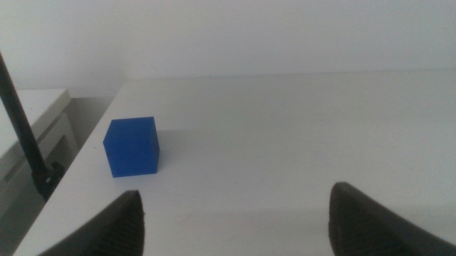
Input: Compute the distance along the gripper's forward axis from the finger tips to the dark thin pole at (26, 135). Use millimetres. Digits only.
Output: 323
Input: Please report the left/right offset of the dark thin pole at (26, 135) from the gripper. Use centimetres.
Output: left by 28.7
